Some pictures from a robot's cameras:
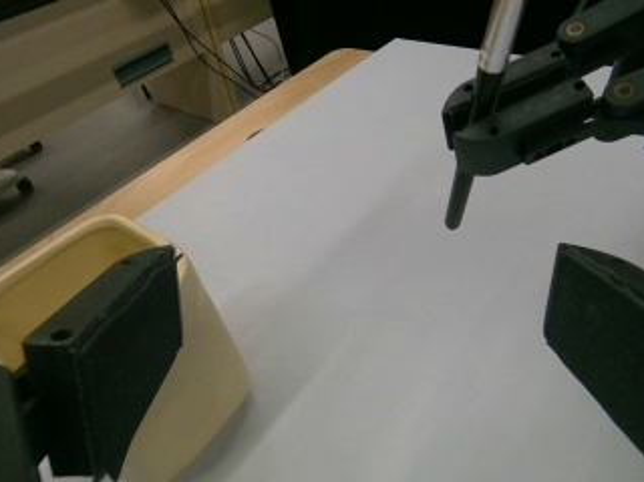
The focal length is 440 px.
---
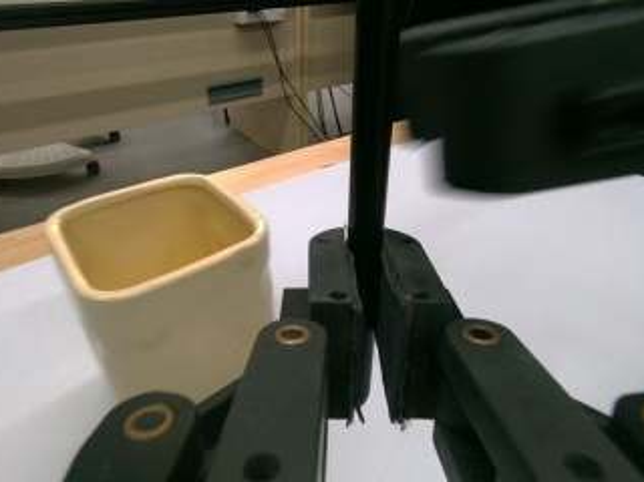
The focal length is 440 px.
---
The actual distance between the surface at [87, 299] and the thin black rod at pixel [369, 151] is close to 122 millimeters.
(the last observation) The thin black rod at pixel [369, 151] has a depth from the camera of 83 millimeters.
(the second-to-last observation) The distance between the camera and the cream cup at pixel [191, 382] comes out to 200 millimeters.
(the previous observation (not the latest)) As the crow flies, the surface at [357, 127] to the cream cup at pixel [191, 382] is 326 millimeters.
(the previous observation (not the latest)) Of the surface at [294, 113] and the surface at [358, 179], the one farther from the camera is the surface at [294, 113].
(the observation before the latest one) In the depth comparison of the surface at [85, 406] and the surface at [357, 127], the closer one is the surface at [85, 406].
